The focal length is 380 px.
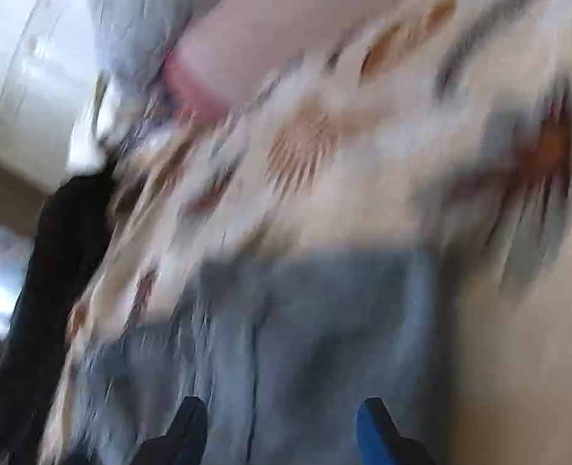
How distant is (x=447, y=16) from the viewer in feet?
1.11

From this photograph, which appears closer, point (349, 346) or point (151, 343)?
point (349, 346)

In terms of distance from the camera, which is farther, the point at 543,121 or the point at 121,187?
the point at 121,187

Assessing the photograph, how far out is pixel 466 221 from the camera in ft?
0.65

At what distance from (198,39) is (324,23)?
238 millimetres

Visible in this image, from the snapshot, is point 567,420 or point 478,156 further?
point 478,156

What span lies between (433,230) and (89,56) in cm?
111.8

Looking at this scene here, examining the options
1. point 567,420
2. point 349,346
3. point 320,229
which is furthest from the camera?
point 320,229

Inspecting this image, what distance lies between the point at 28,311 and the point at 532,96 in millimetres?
829

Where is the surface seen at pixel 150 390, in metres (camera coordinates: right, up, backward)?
(-0.119, -0.133, -0.294)

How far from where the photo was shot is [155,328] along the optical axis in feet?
1.08

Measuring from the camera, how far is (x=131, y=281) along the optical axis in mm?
529

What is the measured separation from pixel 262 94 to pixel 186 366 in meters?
0.45

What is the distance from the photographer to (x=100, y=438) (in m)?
0.30

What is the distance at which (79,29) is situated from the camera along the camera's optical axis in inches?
33.56

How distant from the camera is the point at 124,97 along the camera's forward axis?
738 mm

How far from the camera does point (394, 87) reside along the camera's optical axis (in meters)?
0.33

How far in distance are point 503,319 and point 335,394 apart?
0.09 meters

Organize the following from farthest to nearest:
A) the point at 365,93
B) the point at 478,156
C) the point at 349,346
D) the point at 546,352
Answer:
the point at 365,93, the point at 478,156, the point at 349,346, the point at 546,352

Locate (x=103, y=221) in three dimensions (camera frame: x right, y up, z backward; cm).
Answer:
(-42.0, 3.8, -80.8)

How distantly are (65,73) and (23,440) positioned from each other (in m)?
1.03

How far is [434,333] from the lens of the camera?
0.16 m

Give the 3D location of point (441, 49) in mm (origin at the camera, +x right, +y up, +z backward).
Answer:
(145, 181, -312)
